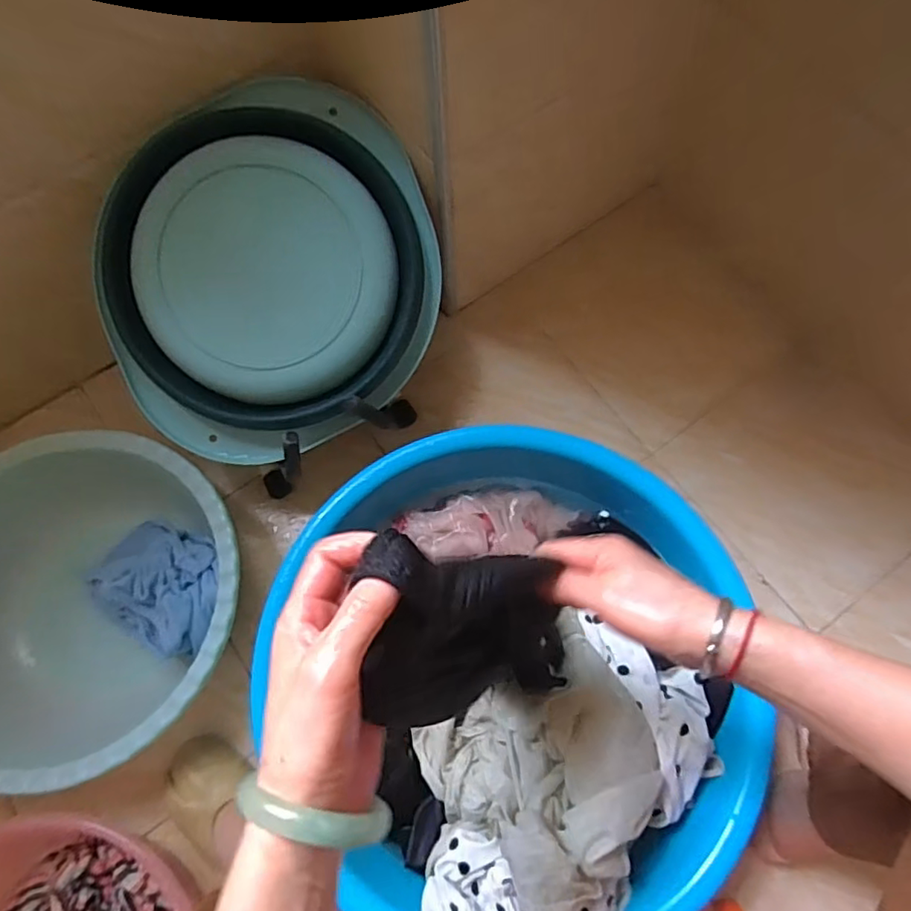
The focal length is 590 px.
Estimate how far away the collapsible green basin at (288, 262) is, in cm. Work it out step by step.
Edge pixels: (276, 77), (276, 497)
Actual span ≈ 46.7 cm
Span in the image = 497 - 77 = 420 px
Depth = focal length * actual span / span in the image = 590 * 46.7 / 420 = 65.6 cm
